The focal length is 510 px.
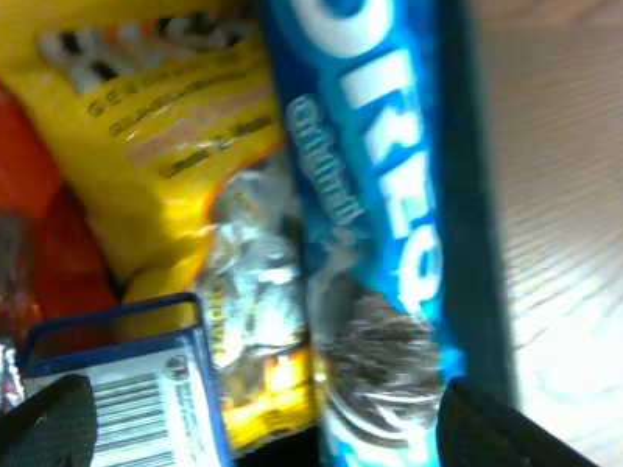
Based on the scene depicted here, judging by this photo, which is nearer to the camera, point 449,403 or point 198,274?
point 449,403

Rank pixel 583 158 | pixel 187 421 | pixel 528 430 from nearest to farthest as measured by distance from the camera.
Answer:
1. pixel 528 430
2. pixel 187 421
3. pixel 583 158

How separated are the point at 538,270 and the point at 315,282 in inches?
7.71

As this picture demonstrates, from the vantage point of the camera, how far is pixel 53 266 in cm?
12.1

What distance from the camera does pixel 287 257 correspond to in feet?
0.446

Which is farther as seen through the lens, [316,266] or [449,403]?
[316,266]

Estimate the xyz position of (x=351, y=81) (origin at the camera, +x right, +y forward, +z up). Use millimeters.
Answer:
(8, 112, 33)

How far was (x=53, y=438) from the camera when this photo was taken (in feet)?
0.252

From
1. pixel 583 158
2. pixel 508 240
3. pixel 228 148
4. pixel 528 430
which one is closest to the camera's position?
pixel 528 430

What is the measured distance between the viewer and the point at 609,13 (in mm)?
293

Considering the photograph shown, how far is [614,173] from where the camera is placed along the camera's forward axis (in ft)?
1.020

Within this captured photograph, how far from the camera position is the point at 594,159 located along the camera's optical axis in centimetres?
30.0

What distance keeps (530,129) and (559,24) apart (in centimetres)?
5.8

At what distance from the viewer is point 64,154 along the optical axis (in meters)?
0.117

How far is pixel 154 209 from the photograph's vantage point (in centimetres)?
12.6

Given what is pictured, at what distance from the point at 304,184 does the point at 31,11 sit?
74 millimetres

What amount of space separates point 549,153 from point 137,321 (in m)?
0.246

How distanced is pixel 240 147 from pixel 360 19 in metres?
0.042

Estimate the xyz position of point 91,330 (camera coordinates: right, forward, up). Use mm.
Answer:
(-45, 100, -20)

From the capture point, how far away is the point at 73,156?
11.7 centimetres

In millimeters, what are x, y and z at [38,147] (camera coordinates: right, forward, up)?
(-65, 114, 21)

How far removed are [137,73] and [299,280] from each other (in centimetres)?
6.7
